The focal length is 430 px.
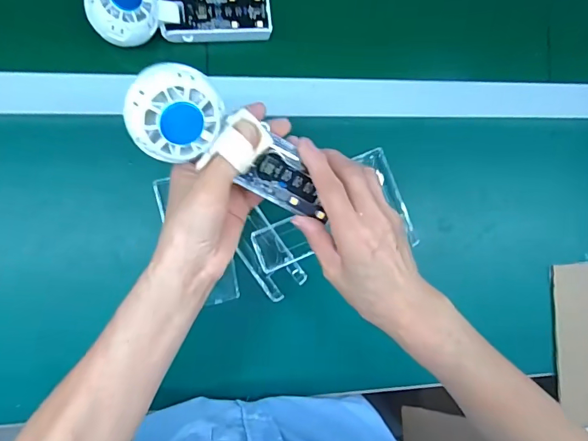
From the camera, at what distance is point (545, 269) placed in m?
0.50

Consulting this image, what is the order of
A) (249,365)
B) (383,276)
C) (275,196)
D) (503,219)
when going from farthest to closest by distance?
(503,219) > (249,365) > (275,196) > (383,276)

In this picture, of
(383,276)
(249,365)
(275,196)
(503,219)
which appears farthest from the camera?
(503,219)

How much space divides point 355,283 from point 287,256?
150 millimetres

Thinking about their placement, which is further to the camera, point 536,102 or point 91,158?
point 91,158

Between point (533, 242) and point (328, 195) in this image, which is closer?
point (328, 195)

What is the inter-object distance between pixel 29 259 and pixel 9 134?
0.16 meters

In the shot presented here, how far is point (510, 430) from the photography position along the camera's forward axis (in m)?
0.29

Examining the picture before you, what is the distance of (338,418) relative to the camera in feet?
1.33

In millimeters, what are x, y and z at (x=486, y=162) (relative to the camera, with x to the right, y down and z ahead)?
(215, -65, 476)

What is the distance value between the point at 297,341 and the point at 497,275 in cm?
24.3

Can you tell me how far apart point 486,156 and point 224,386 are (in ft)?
1.23

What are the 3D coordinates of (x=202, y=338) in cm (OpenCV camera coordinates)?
(-9.1, 11.8, 42.8)

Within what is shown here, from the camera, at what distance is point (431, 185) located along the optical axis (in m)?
0.47

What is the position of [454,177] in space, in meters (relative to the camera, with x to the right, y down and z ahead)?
(0.178, -0.048, 0.474)

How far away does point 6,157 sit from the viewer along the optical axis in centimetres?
51.7

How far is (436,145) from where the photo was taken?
0.47m

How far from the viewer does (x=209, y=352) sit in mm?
430

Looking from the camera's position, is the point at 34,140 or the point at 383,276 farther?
the point at 34,140

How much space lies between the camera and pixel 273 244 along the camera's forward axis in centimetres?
43.8

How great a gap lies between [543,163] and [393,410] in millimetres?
382

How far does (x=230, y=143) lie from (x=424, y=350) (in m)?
0.20

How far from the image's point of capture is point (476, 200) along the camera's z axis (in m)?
0.48
